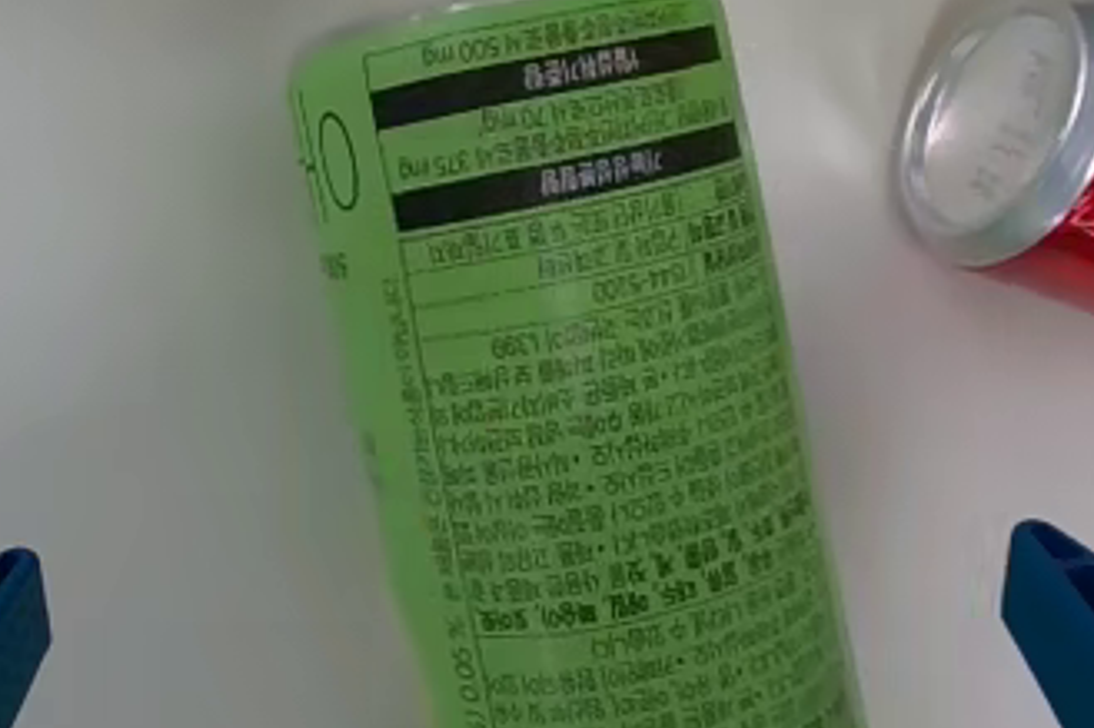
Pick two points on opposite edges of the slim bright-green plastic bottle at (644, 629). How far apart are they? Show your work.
True size ≈ 5.7 cm
Edges: (423, 676), (836, 590)
Apparent size = √((836 - 423)² + (676 - 590)²) = 422 px
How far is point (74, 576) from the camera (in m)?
0.20
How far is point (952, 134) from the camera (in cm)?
23.2
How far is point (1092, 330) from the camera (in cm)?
26.4
